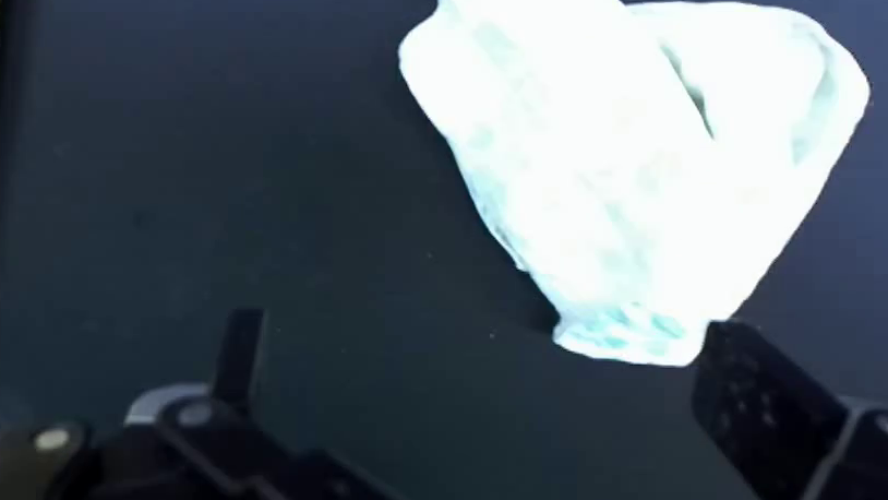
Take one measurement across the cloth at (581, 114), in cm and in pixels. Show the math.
Actual size ≈ 17.6 cm
Edges: (430, 16), (783, 245)
Size in the image = √((783 − 430)² + (245 − 16)²) = 421 px
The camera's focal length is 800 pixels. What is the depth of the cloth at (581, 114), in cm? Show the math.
Depth = focal length × actual size ÷ size in the image = 800 × 17.6 ÷ 421 = 33.4 cm
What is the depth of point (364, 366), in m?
0.434
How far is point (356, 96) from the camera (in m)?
0.373
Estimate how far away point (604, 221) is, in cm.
33.9
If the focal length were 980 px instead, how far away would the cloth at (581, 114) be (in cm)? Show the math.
Depth = focal length × actual size ÷ size in the image = 980 × 17.6 ÷ 421 = 41.0 cm
